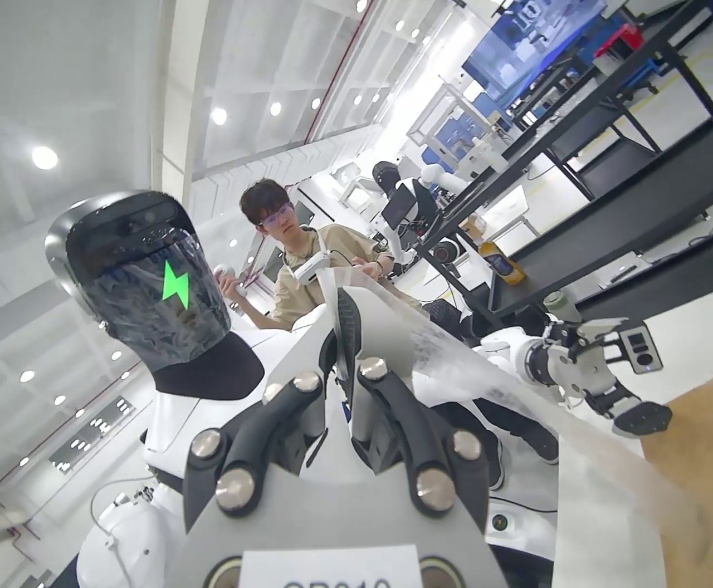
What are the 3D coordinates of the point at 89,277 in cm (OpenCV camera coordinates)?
(-27.3, -2.5, 27.9)

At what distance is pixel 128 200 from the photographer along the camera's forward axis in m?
0.289

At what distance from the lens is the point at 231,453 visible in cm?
6.5

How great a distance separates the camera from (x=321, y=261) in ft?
3.412

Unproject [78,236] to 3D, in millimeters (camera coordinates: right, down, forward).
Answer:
(-271, -65, 261)

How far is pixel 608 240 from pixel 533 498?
1078 mm

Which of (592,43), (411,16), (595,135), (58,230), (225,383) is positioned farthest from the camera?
(411,16)

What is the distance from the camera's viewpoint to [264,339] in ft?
1.512

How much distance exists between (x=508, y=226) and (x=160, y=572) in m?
1.994

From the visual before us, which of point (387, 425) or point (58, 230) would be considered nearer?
point (387, 425)

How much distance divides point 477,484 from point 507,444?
1.641m

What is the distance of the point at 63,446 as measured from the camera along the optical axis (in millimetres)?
4219

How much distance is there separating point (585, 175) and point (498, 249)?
52.47 inches

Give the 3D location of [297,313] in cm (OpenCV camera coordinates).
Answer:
(-19.5, 6.4, 110.5)

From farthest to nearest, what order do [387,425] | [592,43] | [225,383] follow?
[592,43], [225,383], [387,425]

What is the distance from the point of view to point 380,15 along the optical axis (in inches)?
141.11

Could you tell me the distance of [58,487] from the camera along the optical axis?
3938 millimetres

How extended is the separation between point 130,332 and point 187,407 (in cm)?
13.1

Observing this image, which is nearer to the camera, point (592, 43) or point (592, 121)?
point (592, 121)

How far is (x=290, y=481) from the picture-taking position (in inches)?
2.41

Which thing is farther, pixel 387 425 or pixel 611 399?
pixel 611 399

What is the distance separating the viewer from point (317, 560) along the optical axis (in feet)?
0.156

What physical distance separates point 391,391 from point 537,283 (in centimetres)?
93.5
